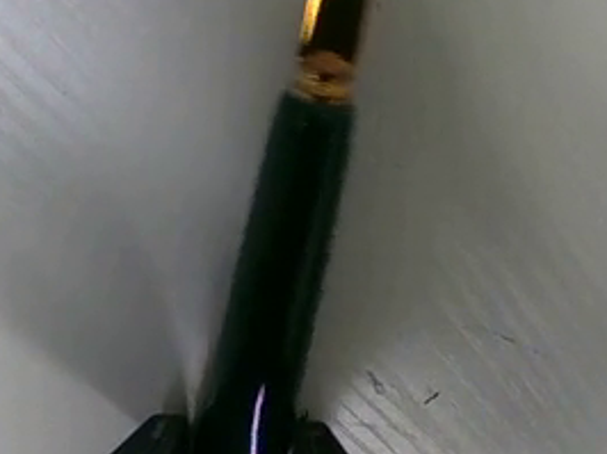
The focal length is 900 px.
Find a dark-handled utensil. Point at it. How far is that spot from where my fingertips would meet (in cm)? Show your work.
Where the fingertips would meet: pixel (230, 434), depth: about 14.9 cm
Dark-handled utensil: pixel (249, 416), depth: about 13.8 cm
Forward = object depth - fingertip depth = 13.8 - 14.9 = -1.1 cm
Right of the fingertips: about 0.3 cm
Down from the fingertips: about -0.4 cm
Straight-line distance = sqrt(forward^2 + right^2 + down^2) = sqrt((-1.1)^2 + 0.3^2 + (-0.4)^2) = 1.2 cm
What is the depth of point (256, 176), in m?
0.125
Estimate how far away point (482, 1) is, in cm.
11.1
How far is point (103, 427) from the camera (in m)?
0.149
